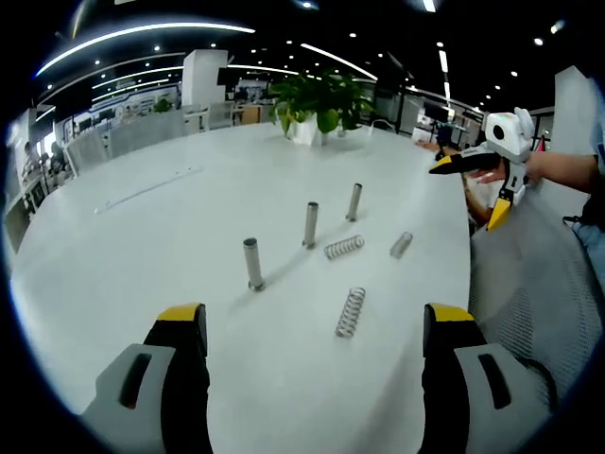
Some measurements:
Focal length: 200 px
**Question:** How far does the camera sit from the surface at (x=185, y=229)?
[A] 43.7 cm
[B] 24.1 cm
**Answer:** B

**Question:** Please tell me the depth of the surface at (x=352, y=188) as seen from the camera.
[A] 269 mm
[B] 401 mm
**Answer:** B

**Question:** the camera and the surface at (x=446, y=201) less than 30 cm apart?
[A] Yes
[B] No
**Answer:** B

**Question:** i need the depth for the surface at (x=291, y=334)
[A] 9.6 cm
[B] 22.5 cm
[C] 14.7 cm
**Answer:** C

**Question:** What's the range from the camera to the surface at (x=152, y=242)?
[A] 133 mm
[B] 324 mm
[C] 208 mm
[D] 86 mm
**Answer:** C

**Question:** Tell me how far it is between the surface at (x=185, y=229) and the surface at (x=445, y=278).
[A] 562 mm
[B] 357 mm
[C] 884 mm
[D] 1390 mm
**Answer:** B

